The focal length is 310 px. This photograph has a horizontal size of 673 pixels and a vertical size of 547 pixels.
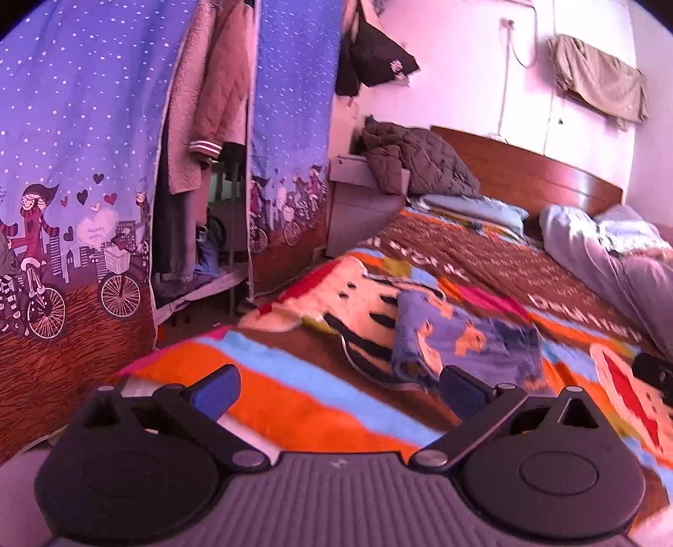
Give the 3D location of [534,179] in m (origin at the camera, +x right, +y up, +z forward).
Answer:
(1.263, 0.733, 1.650)

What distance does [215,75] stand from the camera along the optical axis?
0.61m

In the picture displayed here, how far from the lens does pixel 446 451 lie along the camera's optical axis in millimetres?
62

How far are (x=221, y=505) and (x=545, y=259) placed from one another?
1.44 meters

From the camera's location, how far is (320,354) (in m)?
0.31

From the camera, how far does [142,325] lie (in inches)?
24.33

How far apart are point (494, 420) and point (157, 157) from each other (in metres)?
0.74

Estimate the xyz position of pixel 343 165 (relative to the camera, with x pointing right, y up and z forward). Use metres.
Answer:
(0.018, 0.675, 1.578)

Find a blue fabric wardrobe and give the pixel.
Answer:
(84,168)

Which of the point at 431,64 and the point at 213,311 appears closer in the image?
the point at 213,311

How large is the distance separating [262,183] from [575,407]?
3.296 feet

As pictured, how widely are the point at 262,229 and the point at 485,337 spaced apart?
84.1cm

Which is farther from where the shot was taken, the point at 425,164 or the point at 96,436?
the point at 425,164

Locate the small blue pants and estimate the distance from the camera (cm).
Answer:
[463,337], 37.0 cm

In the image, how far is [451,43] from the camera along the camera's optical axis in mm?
1585

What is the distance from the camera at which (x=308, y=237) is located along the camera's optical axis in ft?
4.22

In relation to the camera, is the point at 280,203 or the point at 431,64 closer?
the point at 280,203

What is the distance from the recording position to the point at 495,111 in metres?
1.67

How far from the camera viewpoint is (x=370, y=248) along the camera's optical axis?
71.0cm

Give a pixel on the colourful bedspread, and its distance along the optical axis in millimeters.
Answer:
(295,404), 193 millimeters
